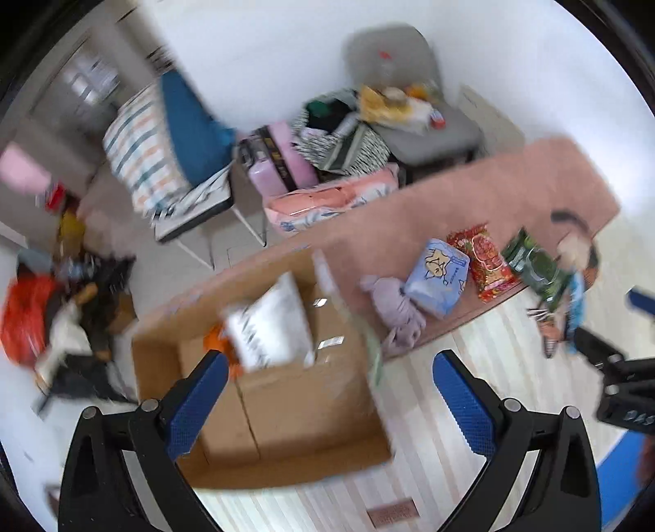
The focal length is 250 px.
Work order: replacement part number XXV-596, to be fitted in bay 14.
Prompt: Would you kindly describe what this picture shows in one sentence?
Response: A gripper with blue pads is seen above a light table with an open cardboard box, a pink mat, snack packets and a soft toy, with chairs and assorted belongings in the background.

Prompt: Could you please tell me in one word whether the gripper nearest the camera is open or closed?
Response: Open

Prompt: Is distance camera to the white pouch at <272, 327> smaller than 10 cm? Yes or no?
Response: No

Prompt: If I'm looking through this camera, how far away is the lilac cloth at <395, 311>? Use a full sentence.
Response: Relative to the camera, the lilac cloth at <395, 311> sits at a depth of 31.1 cm.

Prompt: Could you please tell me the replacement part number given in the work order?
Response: The replacement part number is XXV-596.

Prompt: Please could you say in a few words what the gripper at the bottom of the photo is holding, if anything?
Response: Nothing, its jaws are empty.

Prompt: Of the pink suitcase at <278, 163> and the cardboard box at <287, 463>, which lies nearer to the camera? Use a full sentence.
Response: Of the two, the pink suitcase at <278, 163> and the cardboard box at <287, 463>, the one nearest the camera is the cardboard box.

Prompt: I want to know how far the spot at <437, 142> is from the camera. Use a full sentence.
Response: The spot at <437, 142> is at a depth of 75.5 cm.

